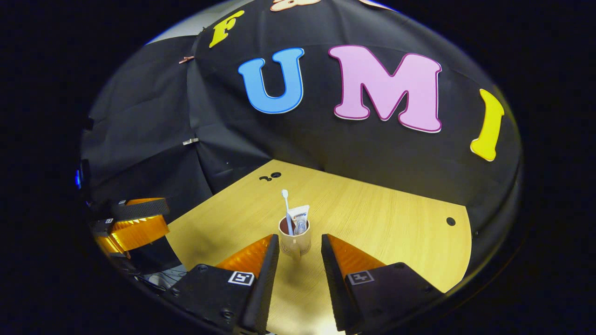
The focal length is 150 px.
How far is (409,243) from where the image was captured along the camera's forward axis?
1.024 ft

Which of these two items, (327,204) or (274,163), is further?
(274,163)

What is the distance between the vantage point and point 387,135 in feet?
1.404

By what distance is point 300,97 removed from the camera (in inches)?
19.70

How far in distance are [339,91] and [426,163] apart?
1.368ft

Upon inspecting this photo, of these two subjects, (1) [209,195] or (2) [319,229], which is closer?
(2) [319,229]

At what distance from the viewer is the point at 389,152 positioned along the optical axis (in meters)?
0.460

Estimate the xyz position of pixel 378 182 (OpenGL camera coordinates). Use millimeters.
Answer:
(346, -50, -576)

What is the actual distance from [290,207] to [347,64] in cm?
59.7

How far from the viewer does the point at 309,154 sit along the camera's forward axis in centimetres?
69.0

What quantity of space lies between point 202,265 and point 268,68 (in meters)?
0.676

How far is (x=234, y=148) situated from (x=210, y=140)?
7.42 inches

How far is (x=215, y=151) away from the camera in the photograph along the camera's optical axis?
2.928 feet

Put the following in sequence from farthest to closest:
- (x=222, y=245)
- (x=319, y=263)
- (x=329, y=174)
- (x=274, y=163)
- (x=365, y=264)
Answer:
(x=274, y=163), (x=329, y=174), (x=222, y=245), (x=319, y=263), (x=365, y=264)

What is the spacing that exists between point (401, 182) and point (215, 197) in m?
0.812

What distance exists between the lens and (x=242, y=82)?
1.832 ft

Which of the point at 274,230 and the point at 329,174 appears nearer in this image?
the point at 274,230

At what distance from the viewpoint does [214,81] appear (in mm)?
613

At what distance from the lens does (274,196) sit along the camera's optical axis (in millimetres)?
613

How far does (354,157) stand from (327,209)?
25.4 centimetres

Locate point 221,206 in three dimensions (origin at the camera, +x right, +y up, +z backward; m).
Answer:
(-0.322, -0.163, -0.563)

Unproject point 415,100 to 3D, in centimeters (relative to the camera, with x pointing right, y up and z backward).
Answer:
(35.2, 24.4, -29.6)

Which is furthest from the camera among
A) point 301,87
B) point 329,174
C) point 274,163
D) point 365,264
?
point 274,163
